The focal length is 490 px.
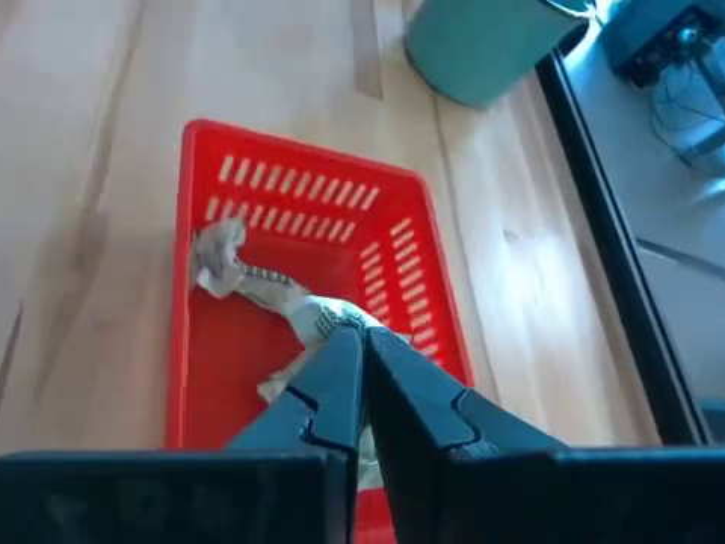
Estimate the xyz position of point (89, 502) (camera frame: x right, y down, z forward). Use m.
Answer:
(-0.020, 0.017, 0.034)

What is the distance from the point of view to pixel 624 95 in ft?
9.982

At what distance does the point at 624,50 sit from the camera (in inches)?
123.40

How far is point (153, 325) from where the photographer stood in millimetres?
198

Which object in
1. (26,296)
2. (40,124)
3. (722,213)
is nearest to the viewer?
(26,296)

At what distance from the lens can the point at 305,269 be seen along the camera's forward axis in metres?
0.245

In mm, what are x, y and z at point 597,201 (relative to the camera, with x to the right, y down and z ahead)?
(185, -56, 404)

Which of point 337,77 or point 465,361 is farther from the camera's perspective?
point 337,77

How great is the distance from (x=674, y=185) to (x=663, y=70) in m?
0.949

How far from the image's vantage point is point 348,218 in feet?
0.797

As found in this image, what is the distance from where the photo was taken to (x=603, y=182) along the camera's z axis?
41.2cm

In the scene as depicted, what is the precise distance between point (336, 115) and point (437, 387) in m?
0.269

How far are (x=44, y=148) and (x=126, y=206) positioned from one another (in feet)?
0.143

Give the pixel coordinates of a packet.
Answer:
(298, 315)

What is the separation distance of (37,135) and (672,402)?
38.7 centimetres

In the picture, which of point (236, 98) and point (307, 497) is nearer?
point (307, 497)

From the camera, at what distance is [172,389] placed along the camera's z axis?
13.8cm

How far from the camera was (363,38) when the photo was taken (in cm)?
37.5
